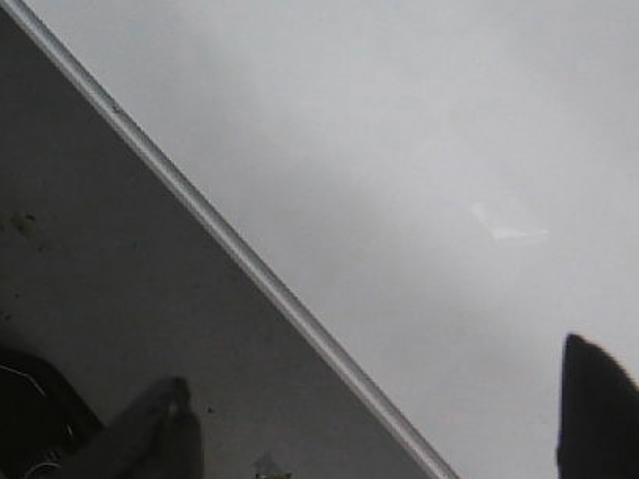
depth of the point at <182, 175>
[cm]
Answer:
48.9 cm
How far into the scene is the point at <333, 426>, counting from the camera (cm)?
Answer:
112.6 cm
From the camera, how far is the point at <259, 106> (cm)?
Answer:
42.7 cm
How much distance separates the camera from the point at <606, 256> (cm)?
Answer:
33.5 cm
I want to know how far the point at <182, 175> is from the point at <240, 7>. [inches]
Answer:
4.9 in
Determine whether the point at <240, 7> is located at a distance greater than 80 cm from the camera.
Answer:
No
